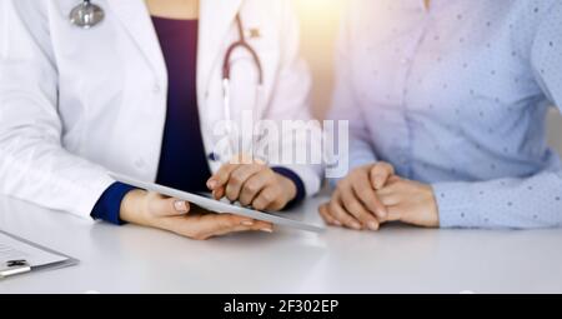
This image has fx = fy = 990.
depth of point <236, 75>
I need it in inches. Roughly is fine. 57in
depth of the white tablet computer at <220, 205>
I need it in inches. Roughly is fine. 42in
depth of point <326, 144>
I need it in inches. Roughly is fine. 58in
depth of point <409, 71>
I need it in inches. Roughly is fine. 54in
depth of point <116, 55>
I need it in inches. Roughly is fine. 55in
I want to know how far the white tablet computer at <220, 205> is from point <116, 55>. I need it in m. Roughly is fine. 0.40m
